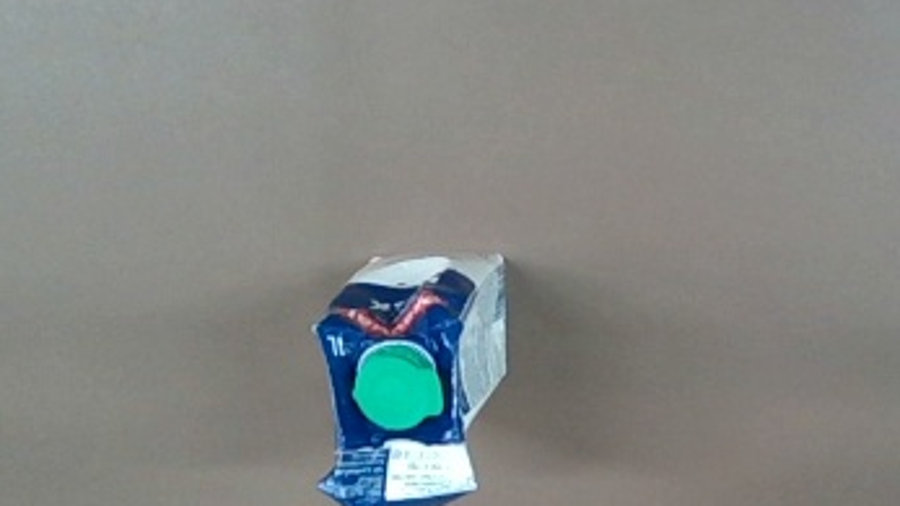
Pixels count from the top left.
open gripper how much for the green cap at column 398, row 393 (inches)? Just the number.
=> 1.3
